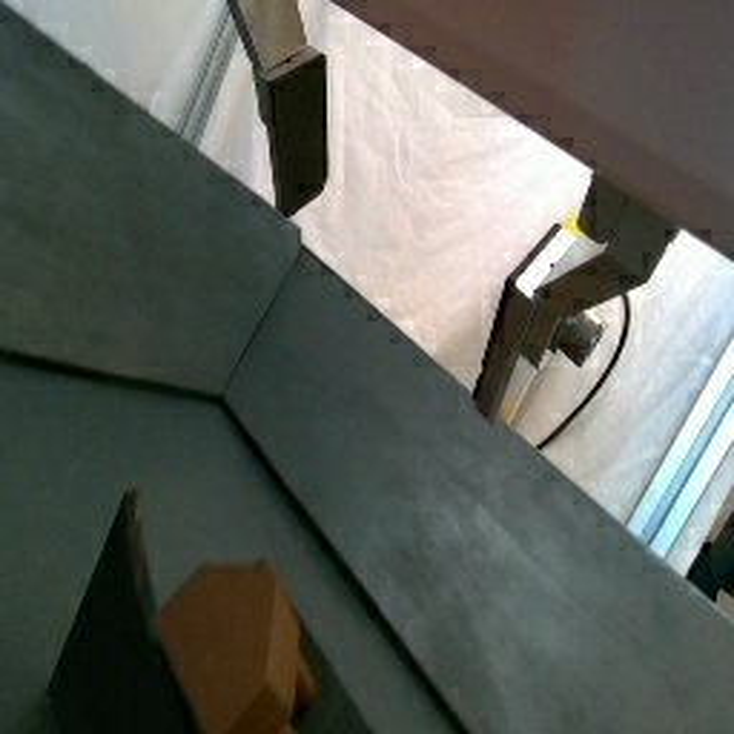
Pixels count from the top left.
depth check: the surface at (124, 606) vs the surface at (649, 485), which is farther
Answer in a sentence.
The surface at (649, 485) is further.
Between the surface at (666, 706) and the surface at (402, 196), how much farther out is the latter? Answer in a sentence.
The gap is 0.371 metres.
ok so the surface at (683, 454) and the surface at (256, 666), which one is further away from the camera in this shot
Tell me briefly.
Probably the surface at (683, 454).
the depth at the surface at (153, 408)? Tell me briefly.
Approximately 0.395 metres.
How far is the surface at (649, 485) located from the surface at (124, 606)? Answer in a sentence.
I get 0.475 metres.
